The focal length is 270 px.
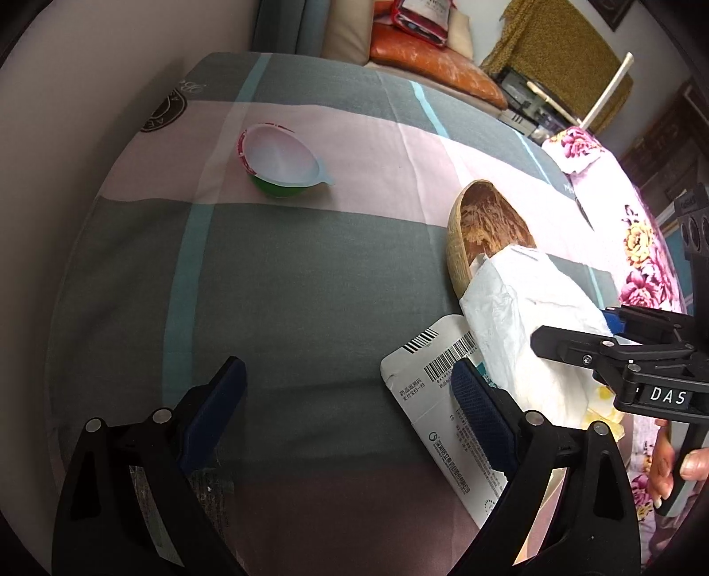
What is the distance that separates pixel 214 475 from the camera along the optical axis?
0.300 ft

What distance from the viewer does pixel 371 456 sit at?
0.114 meters

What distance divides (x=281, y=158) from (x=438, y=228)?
0.118 metres

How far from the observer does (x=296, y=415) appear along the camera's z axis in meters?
0.114

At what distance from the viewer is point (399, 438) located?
12.1 cm

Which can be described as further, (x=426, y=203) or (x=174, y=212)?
(x=426, y=203)

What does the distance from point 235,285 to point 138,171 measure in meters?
0.118

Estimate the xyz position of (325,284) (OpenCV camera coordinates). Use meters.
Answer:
(-0.011, -0.002, 0.145)

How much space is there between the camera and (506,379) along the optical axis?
109 millimetres

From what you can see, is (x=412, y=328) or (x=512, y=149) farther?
(x=512, y=149)

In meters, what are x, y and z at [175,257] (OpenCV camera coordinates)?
(-0.094, -0.017, 0.127)

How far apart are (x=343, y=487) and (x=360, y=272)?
0.380 ft

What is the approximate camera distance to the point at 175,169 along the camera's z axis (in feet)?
0.478

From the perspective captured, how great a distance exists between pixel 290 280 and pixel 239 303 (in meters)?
0.029

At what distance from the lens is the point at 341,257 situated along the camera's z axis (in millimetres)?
155

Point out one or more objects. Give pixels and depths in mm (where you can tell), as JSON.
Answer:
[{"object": "flowered bedspread", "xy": [638, 248]}, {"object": "flattened white carton", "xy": [426, 399], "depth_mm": 113}, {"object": "sofa", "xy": [434, 67], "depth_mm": 690}, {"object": "empty plastic cup", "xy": [284, 164], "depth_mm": 152}]

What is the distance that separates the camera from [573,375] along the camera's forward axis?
113 mm

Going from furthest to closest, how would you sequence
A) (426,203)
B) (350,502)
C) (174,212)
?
(426,203)
(174,212)
(350,502)
